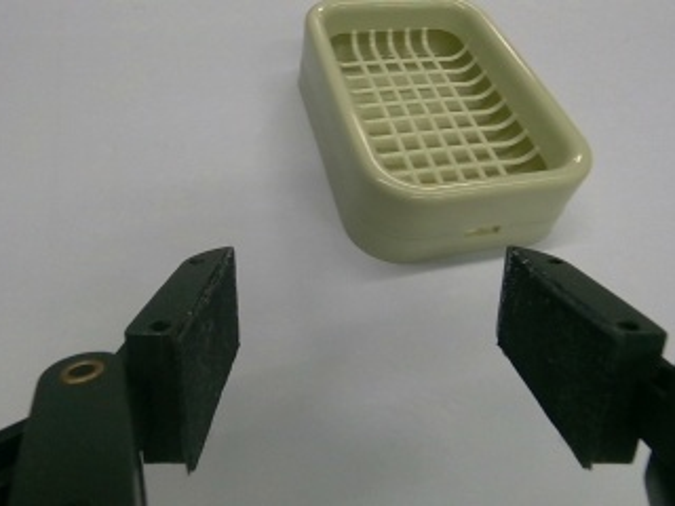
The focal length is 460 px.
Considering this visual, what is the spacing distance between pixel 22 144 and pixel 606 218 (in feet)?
0.782

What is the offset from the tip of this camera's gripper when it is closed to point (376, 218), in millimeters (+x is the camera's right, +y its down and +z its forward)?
(7, -19, 39)

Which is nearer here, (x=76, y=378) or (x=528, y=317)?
(x=76, y=378)

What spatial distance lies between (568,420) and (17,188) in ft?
0.618

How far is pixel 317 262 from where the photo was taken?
0.162m

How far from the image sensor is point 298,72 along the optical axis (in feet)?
0.731

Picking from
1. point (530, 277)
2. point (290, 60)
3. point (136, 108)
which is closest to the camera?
point (530, 277)

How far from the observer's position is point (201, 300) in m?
0.078

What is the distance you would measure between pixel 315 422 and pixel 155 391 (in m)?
0.072

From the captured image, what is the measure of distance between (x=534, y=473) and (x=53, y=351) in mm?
144

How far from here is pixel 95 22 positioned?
0.755ft

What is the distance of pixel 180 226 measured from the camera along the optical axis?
6.46 inches

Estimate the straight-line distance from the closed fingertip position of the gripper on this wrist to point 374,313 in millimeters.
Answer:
42

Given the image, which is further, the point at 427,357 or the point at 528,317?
the point at 427,357

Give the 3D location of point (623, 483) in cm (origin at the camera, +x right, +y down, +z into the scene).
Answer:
(8.0, 6.4, 12.9)

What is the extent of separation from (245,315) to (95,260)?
0.055 metres

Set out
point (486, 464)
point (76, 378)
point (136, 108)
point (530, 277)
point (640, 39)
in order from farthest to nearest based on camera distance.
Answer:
point (640, 39) → point (136, 108) → point (486, 464) → point (530, 277) → point (76, 378)

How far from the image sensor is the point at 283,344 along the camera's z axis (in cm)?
14.3

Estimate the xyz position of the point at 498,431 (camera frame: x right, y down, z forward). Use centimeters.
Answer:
(4.7, 5.2, 13.5)

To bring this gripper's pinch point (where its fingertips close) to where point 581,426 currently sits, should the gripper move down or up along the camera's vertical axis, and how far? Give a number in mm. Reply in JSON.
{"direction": "down", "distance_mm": 22}

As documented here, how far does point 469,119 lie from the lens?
0.191 meters

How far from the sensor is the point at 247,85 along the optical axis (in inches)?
8.40

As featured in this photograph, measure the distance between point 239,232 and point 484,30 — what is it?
14.1 centimetres

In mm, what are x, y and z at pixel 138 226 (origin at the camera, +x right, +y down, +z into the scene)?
(-72, -9, 162)

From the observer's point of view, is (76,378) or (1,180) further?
(1,180)

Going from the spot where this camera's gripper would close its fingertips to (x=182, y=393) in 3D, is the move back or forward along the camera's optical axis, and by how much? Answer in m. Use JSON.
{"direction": "back", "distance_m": 0.045}

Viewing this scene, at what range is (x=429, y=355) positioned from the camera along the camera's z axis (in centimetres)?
14.7
